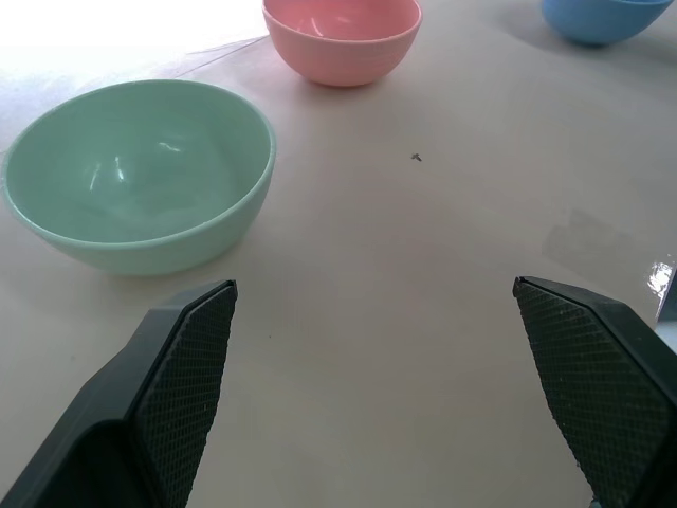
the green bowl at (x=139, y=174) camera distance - 26 centimeters.
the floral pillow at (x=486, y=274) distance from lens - Not in this picture.
